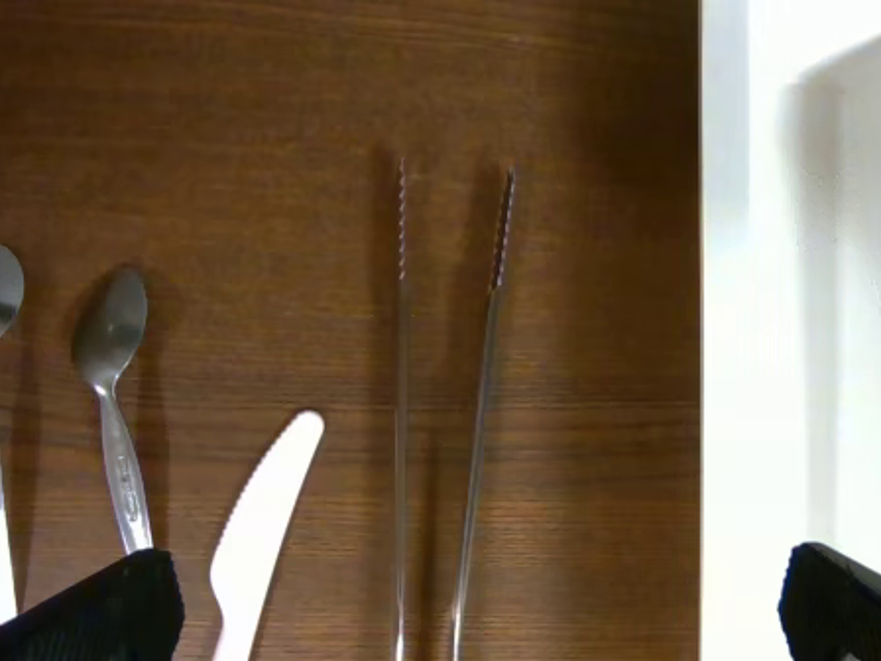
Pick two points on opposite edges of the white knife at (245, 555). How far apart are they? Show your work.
Physical size: about 2.1 cm
Edges: (219, 547), (273, 564)
Size in pixels = sqrt((273 - 219)^2 + (564 - 547)^2) = 57 px
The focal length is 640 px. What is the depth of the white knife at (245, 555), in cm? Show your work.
Distance = focal length * physical size / size in pixels = 640 * 2.1 / 57 = 23.6 cm
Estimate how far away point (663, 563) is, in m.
0.252
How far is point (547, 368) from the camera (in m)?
0.249
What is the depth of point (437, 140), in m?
0.246
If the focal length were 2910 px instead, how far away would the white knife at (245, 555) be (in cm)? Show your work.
Distance = focal length * physical size / size in pixels = 2910 * 2.1 / 57 = 107.2 cm
